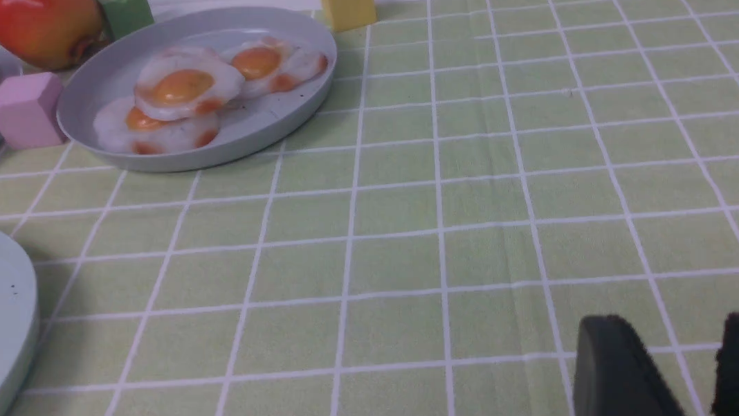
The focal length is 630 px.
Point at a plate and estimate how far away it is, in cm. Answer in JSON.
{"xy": [218, 28], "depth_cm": 49.6}
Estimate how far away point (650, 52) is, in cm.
43.0
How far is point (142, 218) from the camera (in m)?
0.354
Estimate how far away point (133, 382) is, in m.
0.276
